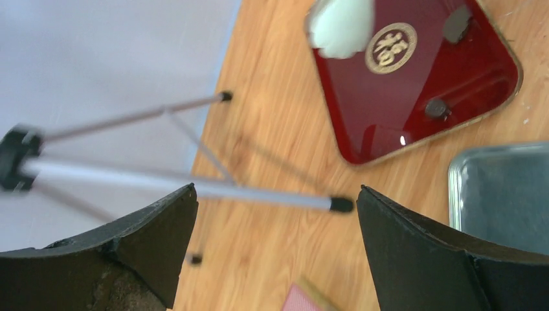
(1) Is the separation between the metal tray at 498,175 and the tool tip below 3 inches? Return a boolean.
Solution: false
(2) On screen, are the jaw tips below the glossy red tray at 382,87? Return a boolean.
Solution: true
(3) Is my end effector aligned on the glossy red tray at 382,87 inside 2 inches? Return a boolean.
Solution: false
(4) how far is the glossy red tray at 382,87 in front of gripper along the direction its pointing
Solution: 6.7 inches
